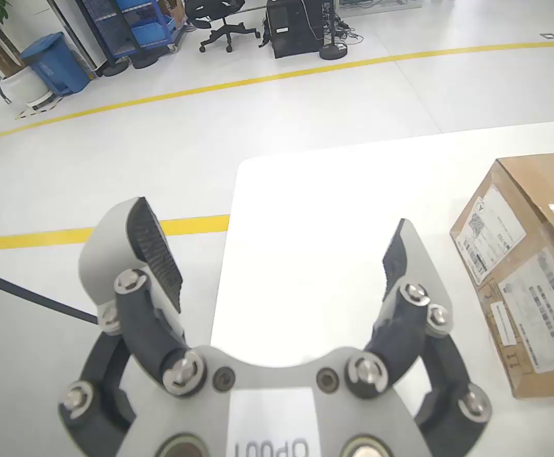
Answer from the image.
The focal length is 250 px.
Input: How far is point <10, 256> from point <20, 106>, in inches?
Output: 95 in
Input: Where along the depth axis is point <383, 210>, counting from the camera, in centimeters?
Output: 44 cm
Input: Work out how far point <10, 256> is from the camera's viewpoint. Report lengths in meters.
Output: 1.39 m
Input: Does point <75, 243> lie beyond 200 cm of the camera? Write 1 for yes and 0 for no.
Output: 0
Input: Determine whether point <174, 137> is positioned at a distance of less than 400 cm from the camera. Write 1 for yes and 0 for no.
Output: 1
